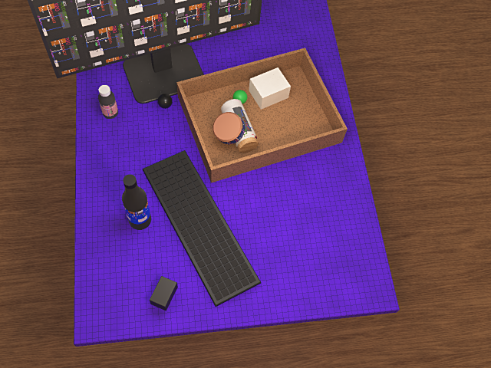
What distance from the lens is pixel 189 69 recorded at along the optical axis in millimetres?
1799

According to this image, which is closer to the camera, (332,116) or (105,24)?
(105,24)

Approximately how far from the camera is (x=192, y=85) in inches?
67.74

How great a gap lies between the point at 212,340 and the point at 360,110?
1144 millimetres

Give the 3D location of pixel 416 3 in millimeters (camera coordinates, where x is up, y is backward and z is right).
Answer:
(852, -2810, 805)

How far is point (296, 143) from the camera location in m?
1.625

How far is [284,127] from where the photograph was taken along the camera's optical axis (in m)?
1.731

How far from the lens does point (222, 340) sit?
6.749ft

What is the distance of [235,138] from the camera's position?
5.286 ft

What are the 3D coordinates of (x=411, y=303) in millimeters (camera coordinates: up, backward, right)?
(-431, -2152, 600)

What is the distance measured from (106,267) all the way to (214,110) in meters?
0.552

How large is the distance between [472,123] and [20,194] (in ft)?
6.098

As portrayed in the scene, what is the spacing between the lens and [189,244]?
60.58 inches

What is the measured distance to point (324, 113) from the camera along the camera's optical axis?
1.760m

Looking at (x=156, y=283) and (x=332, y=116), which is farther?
(x=332, y=116)

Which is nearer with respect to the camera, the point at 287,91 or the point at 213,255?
the point at 213,255

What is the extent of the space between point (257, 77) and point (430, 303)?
106.5cm

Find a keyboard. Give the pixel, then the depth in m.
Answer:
(201, 228), 1.564 m
